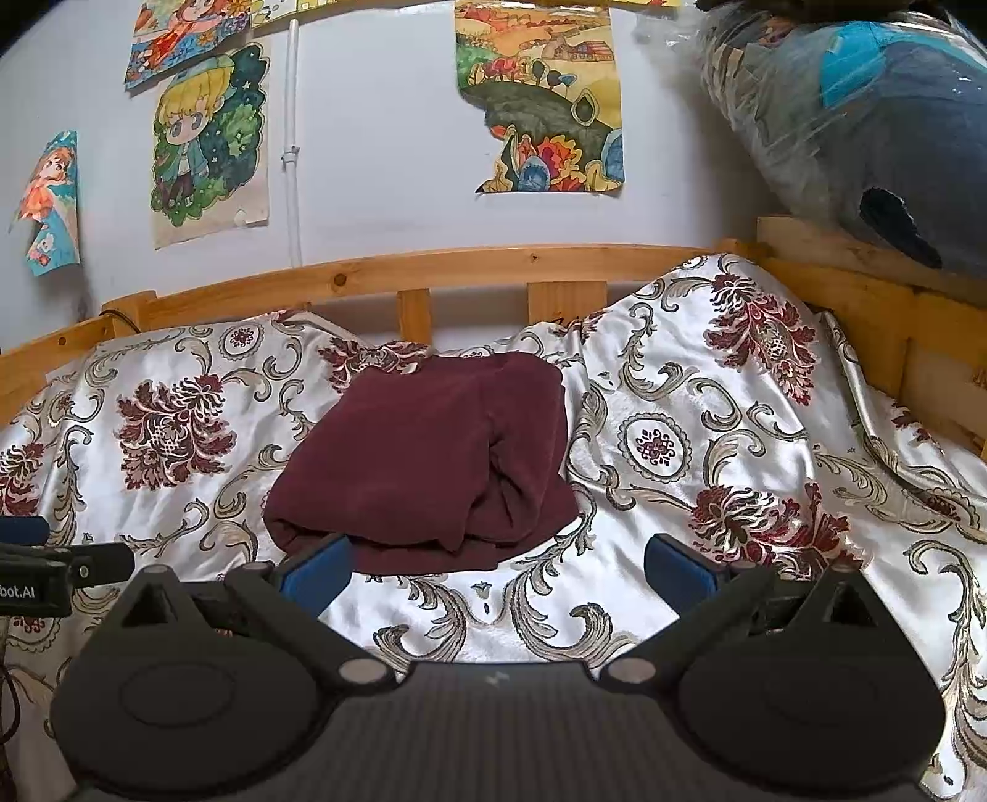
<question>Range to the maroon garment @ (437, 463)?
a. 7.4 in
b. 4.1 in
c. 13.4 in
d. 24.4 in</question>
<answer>c</answer>
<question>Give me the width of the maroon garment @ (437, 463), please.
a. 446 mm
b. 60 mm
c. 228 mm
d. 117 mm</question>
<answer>c</answer>
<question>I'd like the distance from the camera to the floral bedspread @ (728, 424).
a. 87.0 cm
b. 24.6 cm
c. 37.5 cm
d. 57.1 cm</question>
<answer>c</answer>
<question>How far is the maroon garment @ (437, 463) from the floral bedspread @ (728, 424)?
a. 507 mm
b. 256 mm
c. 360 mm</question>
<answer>b</answer>
